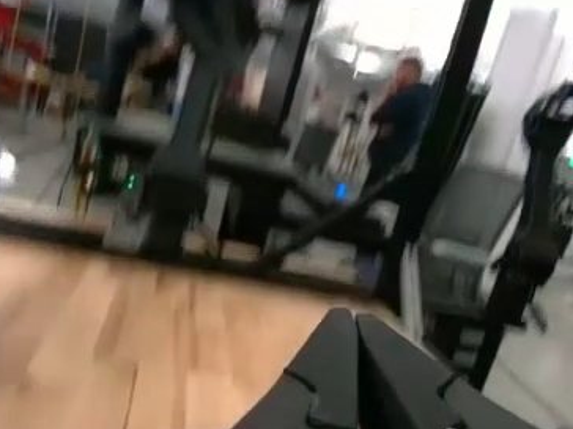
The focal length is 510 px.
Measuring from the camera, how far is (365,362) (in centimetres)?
8.2

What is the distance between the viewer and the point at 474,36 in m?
0.72

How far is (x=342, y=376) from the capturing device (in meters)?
0.07

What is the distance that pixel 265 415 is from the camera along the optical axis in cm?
6.2

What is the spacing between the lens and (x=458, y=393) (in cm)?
6.7

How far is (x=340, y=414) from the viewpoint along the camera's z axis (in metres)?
0.06

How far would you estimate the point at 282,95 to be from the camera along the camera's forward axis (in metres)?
1.26

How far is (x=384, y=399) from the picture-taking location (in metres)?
0.07

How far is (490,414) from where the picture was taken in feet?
0.20
